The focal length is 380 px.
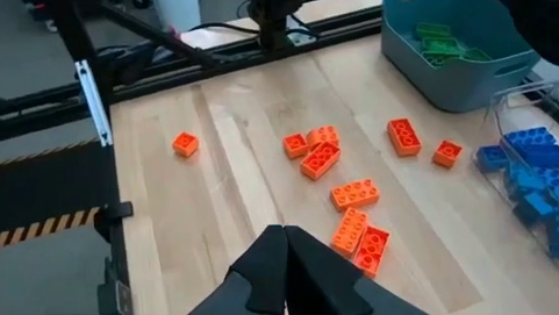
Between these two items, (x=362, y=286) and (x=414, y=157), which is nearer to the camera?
(x=362, y=286)

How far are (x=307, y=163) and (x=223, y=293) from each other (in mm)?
529

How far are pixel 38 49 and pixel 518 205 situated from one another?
2.672 m

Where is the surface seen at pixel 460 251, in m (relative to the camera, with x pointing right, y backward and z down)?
(0.239, -0.511, 0.125)

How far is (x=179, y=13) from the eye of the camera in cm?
213.1

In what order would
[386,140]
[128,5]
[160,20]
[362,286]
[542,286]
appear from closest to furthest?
1. [362,286]
2. [542,286]
3. [386,140]
4. [160,20]
5. [128,5]

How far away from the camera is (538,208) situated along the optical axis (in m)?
0.512

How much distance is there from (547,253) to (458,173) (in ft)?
0.500

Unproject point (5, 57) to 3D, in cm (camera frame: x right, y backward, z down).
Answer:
(-173.1, -226.4, -63.2)

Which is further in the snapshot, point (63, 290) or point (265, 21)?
point (63, 290)

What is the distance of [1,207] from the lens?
157.4 centimetres

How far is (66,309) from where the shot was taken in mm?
1291

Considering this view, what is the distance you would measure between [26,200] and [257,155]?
4.842 ft

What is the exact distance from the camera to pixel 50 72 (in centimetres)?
214.6

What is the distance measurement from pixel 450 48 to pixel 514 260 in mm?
414

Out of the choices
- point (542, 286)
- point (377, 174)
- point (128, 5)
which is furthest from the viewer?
point (128, 5)

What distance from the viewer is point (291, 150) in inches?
23.84

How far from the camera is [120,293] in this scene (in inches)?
17.10

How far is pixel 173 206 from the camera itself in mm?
565

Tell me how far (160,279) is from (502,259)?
0.448 meters

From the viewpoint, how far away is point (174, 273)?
496 millimetres

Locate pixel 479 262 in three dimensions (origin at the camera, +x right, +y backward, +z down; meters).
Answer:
(0.258, -0.501, 0.136)

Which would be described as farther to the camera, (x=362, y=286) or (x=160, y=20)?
(x=160, y=20)
